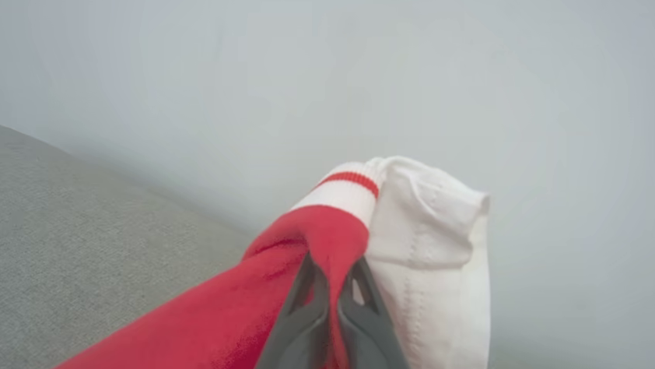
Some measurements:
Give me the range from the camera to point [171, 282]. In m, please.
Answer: 0.288 meters
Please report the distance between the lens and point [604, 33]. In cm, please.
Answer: 28.8 centimeters
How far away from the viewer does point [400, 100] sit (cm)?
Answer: 37.4 centimeters
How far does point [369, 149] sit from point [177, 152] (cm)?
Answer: 27.6 centimeters
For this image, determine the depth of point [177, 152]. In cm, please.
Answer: 53.3 centimeters
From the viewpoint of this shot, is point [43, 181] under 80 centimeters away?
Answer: yes
